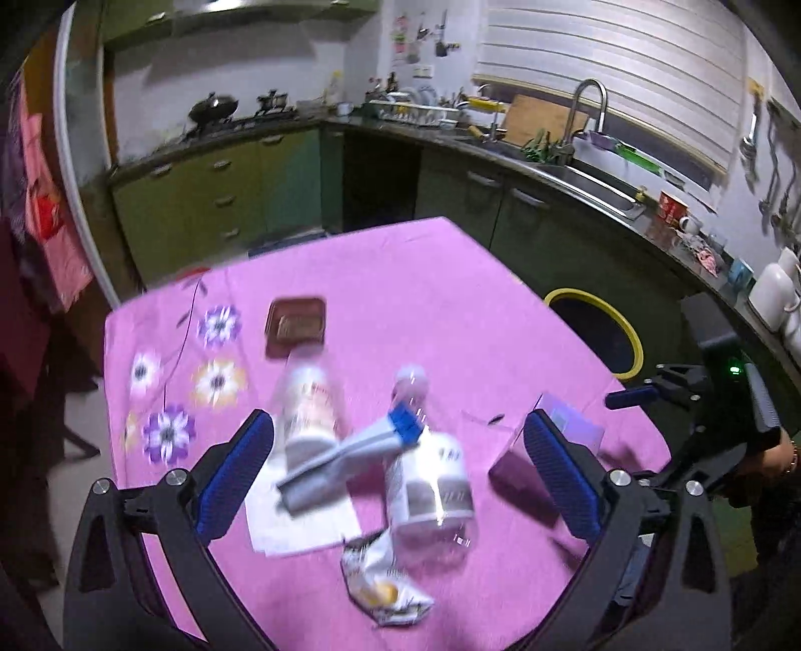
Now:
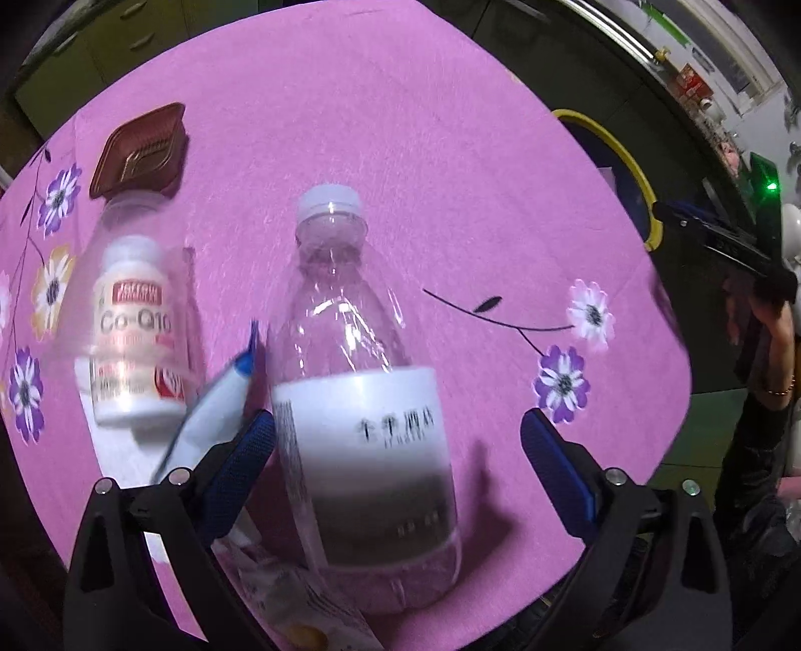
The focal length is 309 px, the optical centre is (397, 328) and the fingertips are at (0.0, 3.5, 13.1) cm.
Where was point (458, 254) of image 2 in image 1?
[479, 395]
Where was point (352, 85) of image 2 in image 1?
[416, 298]
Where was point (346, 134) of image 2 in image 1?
[416, 330]
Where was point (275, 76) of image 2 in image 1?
[370, 286]
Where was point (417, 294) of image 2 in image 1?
[457, 414]
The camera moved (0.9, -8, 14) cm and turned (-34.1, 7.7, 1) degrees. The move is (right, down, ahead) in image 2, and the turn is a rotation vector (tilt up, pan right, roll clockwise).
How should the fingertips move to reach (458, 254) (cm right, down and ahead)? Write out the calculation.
Same point in image 1: (479, 395)
Lens distortion: too large to triangulate
Estimated depth ≈ 17.0 cm
Right of the camera ≈ 3.5 cm
Down from the camera ≈ -4.2 cm
Offset = (right, down, depth) - fingertips = (3.5, -4.2, 17.0) - (0.0, 3.5, 13.1) = (3.5, -7.7, 3.9) cm
Between the fingers? no
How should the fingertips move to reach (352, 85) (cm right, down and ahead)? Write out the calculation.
Same point in image 1: (416, 298)
Lens distortion: too large to triangulate
Estimated depth ≈ 18.0 cm
Right of the camera ≈ -3.5 cm
Down from the camera ≈ -18.6 cm
Offset = (right, down, depth) - fingertips = (-3.5, -18.6, 18.0) - (0.0, 3.5, 13.1) = (-3.5, -22.1, 4.9) cm
Between the fingers? no
